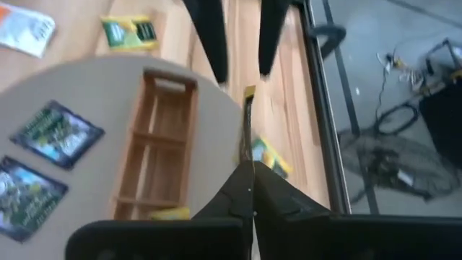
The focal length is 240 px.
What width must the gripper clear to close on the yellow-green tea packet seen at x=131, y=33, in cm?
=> 7.5 cm.
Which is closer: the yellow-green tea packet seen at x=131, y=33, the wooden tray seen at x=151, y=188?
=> The wooden tray.
